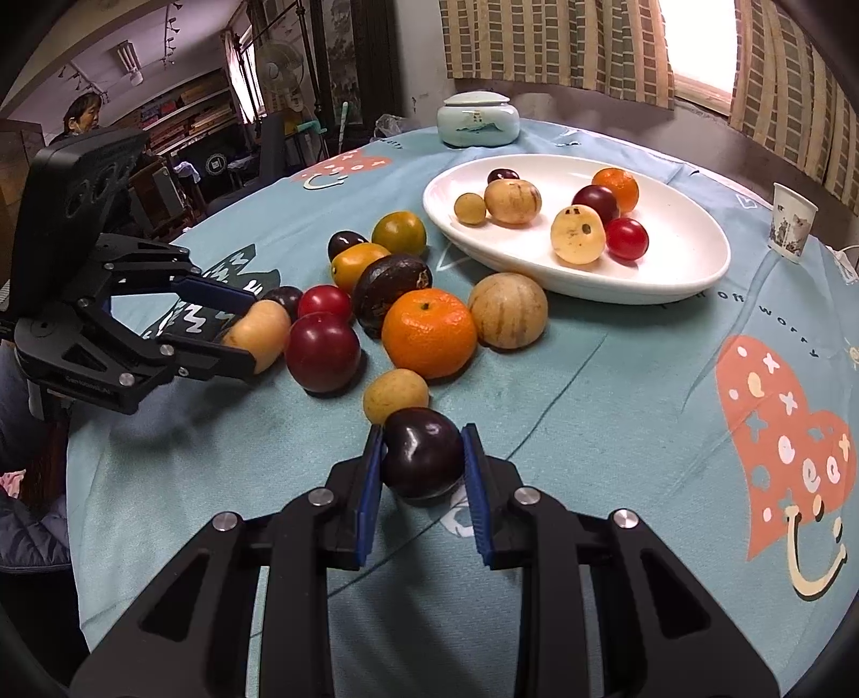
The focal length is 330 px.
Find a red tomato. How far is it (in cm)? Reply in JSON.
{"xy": [627, 241], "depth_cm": 18.2}
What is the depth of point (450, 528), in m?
0.112
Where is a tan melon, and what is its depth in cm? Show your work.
Location: (508, 306)
Edges: (497, 273), (522, 347)
Size in pixels = sqrt((522 - 497)**2 + (347 - 273)**2) = 78 px
True size ~ 3.9 cm
Distance from the camera = focal length * true size / size in pixels = 330 * 3.9 / 78 = 16.5 cm
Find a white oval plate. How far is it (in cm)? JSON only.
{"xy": [687, 257], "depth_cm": 19.3}
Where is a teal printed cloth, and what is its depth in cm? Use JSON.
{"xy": [645, 411], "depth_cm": 12.8}
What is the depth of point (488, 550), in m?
0.067
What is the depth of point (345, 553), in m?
0.064
